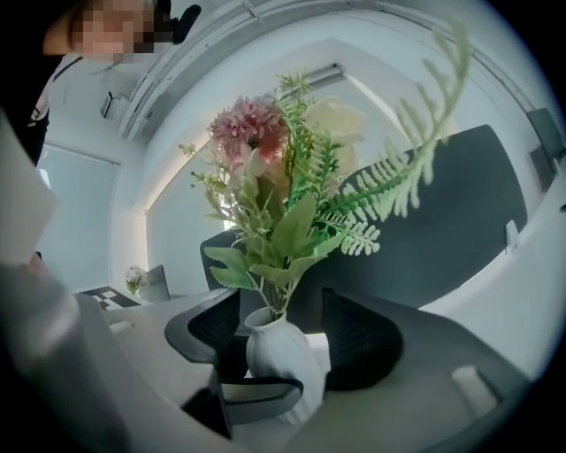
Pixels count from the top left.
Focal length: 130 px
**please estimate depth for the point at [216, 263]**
I'd say 28 cm.

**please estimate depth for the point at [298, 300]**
I'd say 20 cm.

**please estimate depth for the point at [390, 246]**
I'd say 15 cm.

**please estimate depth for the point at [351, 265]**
I'd say 17 cm.

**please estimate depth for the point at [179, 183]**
I'd say 77 cm.

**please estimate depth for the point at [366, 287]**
I'd say 16 cm.

